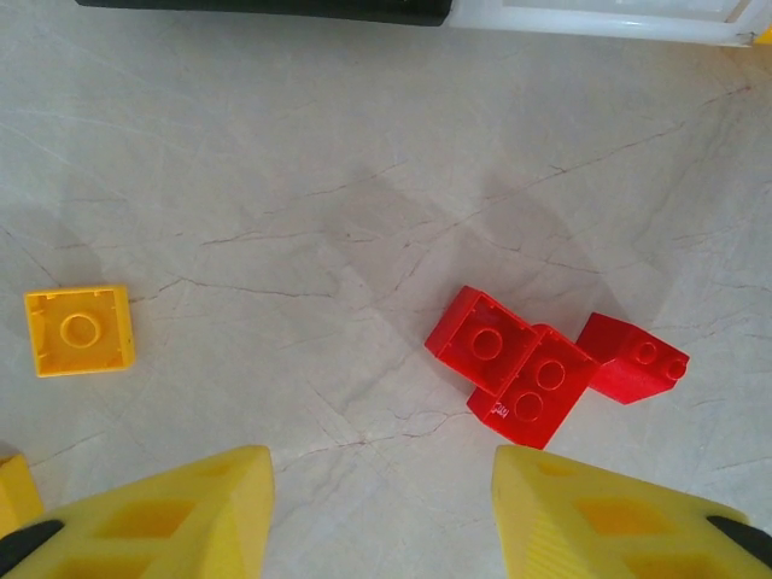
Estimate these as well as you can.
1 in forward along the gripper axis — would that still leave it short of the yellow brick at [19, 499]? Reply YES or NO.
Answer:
YES.
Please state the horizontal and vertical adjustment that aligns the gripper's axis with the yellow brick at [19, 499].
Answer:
Left 5.5 in, then down 3.1 in.
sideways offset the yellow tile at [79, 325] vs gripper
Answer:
Left 4.4 in.
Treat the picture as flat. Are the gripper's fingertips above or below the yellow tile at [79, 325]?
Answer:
Below.
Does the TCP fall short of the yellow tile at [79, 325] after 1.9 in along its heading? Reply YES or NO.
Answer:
YES.
